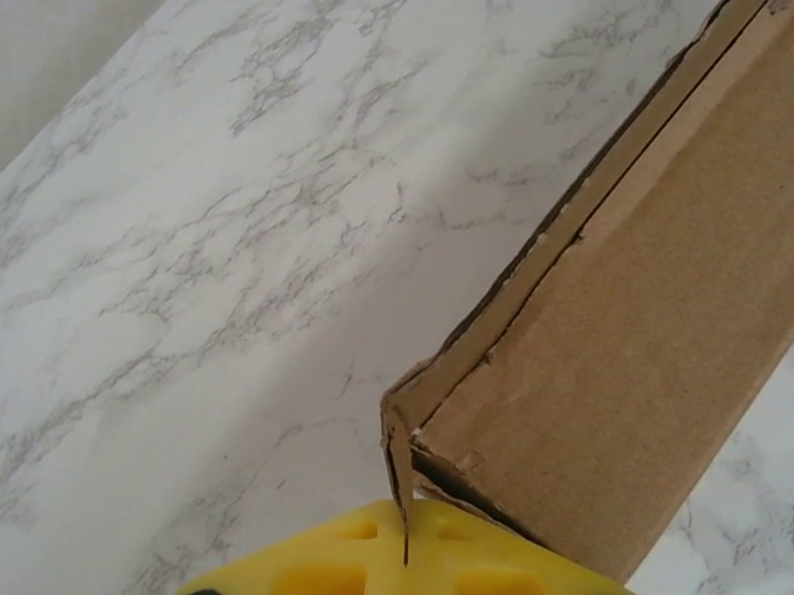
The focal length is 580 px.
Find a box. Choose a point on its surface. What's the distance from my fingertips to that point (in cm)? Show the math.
Where the fingertips would meet: at (409, 534), depth ≈ 9.5 cm
Box: at (578, 404), depth ≈ 11.8 cm
Ahead = object depth - fingertip depth = 11.8 - 9.5 = 2.3 cm
Right of the fingertips ≈ 3.5 cm
Down from the fingertips ≈ -1.9 cm
Distance = sqrt(ahead^2 + right^2 + down^2) = sqrt(2.3^2 + 3.5^2 + (-1.9)^2) = 4.6 cm
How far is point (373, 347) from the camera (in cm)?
31.5
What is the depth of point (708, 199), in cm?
12.9
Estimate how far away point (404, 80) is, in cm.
38.7
